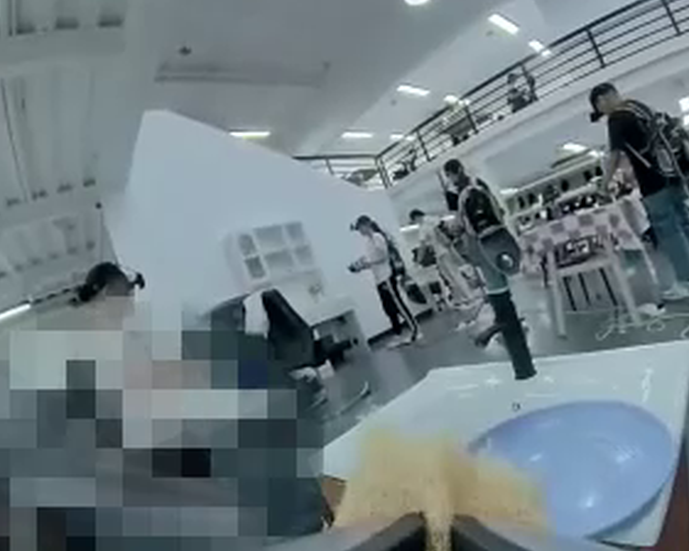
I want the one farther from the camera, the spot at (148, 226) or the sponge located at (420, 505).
The spot at (148, 226) is further away.
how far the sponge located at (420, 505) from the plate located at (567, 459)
~340mm
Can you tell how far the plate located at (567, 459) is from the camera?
Its depth is about 322mm.
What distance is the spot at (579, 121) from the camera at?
The depth is 4312mm.
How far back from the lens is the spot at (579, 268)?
1816mm from the camera.
